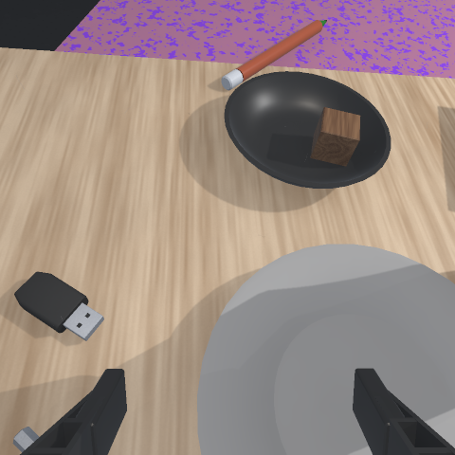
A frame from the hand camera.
Measured against the pen and the bowl at x=289, y=125, the gripper tips sit closer to the bowl.
To line the gripper up with the USB stick, it should move 3 in left and 1 in up.
Relative to the end effector, the plate at x=343, y=326 falls on the right.
Measured left/right from the fingertips, the block at x=336, y=136 sits 2 in right.
The straight-line distance between the gripper tips and point x=296, y=386 is 1 in.
For the fingers to line up with point x=156, y=35, the hand should shift 3 in left.
